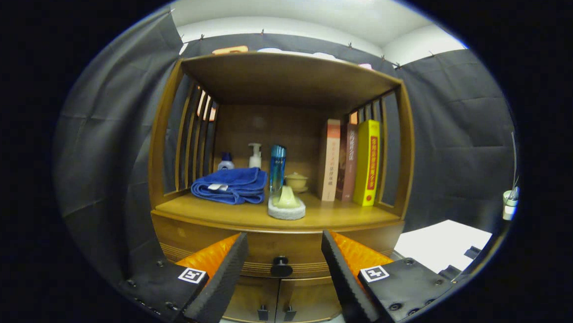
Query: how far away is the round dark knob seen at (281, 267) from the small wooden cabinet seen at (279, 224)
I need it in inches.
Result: approx. 3.8 inches
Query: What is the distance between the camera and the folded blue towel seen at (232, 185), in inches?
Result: approx. 15.2 inches
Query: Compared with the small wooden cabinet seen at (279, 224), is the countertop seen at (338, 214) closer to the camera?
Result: no
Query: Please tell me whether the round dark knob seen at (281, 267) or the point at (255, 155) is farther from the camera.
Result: the point at (255, 155)
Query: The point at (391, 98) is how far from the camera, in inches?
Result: approx. 43.4 inches
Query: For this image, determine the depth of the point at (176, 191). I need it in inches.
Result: approx. 13.4 inches
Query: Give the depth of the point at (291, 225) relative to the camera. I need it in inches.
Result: approx. 10.8 inches
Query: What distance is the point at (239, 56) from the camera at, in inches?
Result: approx. 11.1 inches
